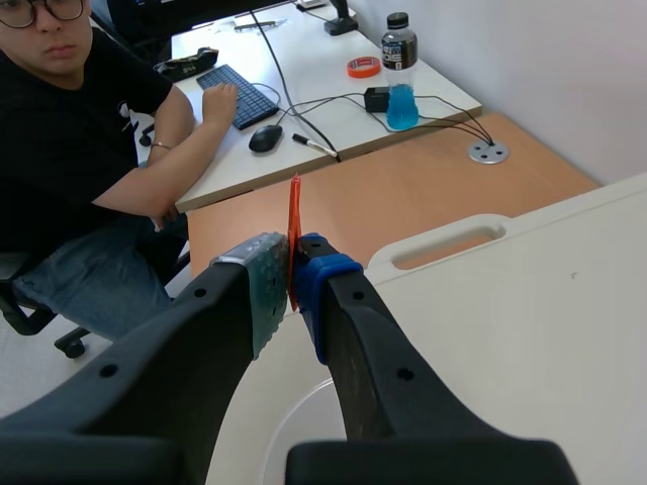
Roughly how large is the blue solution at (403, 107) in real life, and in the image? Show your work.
Physical size ≈ 9.0 cm
Opposite edges: (403, 84), (403, 128)
Size in pixels = 128 - 84 = 44 px
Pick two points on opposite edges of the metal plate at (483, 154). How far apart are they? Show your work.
Physical size ≈ 7.4 cm
Opposite edges: (468, 151), (508, 154)
Size in pixels = √((508 - 468)² + (154 - 151)²) = 40 px
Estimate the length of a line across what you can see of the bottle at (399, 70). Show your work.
Physical size ≈ 5.4 cm
Opposite edges: (386, 70), (414, 70)
Size in pixels = 414 - 386 = 28 px
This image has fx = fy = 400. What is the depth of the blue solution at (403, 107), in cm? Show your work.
Distance = focal length · physical size / size in pixels = 400 · 9.0 / 44 = 81.8 cm
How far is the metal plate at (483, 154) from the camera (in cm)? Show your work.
Distance = focal length · physical size / size in pixels = 400 · 7.4 / 40 = 74.0 cm
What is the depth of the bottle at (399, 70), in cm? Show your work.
Distance = focal length · physical size / size in pixels = 400 · 5.4 / 28 = 77.1 cm
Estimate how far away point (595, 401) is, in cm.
23.5
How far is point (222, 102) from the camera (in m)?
0.909
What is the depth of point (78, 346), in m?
1.559
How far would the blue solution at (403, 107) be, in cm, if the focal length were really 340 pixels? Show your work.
Distance = focal length · physical size / size in pixels = 340 · 9.0 / 44 = 69.5 cm
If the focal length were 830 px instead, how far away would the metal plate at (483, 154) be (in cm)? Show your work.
Distance = focal length · physical size / size in pixels = 830 · 7.4 / 40 = 153.6 cm
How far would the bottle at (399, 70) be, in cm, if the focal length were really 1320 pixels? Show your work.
Distance = focal length · physical size / size in pixels = 1320 · 5.4 / 28 = 254.6 cm
